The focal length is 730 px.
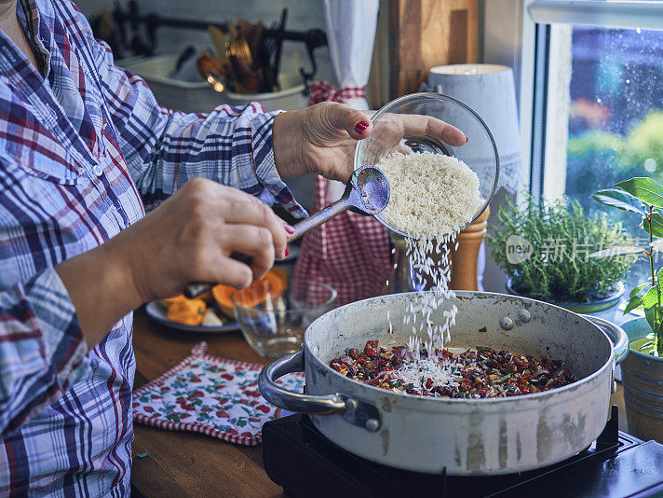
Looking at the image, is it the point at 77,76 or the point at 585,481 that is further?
the point at 77,76

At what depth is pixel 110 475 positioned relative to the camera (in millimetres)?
889

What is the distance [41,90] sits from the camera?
85 cm

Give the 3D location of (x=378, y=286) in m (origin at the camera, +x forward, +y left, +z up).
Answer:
(1.82, -0.12, -0.09)

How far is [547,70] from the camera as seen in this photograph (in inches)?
62.0

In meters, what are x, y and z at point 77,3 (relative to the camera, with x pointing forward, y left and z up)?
(2.98, 1.03, 0.99)

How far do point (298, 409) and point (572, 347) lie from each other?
38 cm

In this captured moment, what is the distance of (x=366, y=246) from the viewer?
1770 millimetres

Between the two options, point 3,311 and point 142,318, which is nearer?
point 3,311

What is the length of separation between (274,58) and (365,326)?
1.25 metres

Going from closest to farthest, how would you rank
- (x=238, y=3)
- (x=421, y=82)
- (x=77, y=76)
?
1. (x=77, y=76)
2. (x=421, y=82)
3. (x=238, y=3)

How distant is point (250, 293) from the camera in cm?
158

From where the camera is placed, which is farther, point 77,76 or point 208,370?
point 208,370

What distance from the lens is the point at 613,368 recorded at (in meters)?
0.78

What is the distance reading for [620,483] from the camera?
0.77 metres

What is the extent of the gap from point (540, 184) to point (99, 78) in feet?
3.33

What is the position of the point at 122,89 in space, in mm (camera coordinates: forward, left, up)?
(1114, 317, 242)

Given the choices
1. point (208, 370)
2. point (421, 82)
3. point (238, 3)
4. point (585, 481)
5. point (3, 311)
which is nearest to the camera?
point (3, 311)

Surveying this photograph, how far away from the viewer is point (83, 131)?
918 millimetres

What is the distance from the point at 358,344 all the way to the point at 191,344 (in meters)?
0.61

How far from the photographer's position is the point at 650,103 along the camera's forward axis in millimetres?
1359

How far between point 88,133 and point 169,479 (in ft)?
1.62

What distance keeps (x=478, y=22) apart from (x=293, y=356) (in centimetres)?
106
